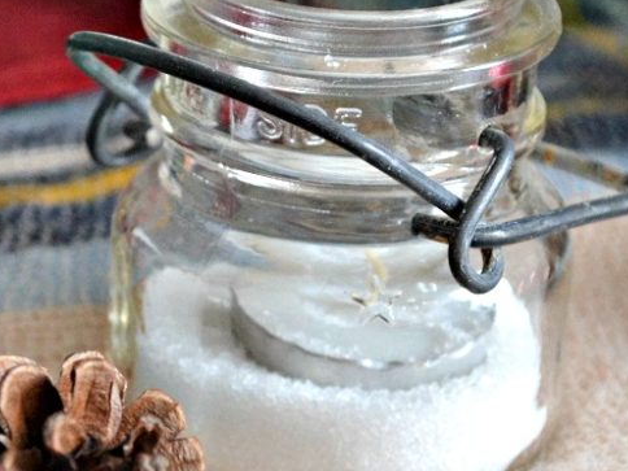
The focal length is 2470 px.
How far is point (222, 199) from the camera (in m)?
0.401
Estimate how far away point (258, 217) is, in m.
0.396
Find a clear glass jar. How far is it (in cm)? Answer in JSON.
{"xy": [334, 234], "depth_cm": 39.0}
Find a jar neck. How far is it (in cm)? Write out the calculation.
Pixel: (357, 30)
Edge pixels: (142, 9), (548, 49)
Size in pixels = sqrt((548 - 142)**2 + (49 - 9)**2) = 408 px
Physical size ~ 6.4 cm
Depth = focal length * physical size / size in pixels = 2470 * 6.4 / 408 = 38.7 cm
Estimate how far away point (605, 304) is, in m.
0.465
